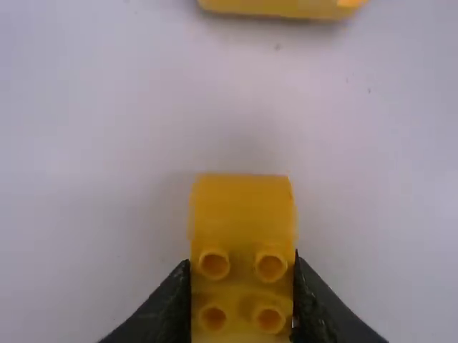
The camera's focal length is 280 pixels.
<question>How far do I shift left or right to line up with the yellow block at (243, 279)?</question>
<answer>0.2 cm right.</answer>
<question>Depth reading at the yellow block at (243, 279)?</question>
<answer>8.1 cm.</answer>
